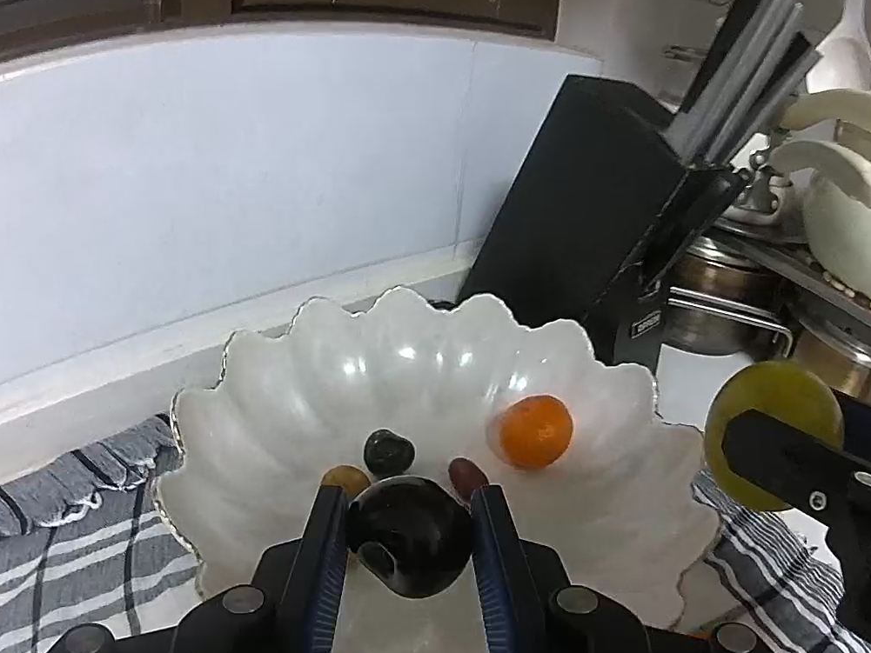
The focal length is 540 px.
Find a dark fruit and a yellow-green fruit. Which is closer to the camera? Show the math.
Dark fruit: pixel (407, 528), depth ≈ 11.1 cm
Yellow-green fruit: pixel (785, 390), depth ≈ 13.2 cm
Compare the depths: 11.1 < 13.2
Closer to the camera: dark fruit
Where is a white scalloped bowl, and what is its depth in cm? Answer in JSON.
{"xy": [296, 403], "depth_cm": 33.2}
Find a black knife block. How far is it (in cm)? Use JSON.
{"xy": [600, 210], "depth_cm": 31.9}
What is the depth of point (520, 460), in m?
0.319
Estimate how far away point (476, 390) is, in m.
0.367
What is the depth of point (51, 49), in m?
0.232
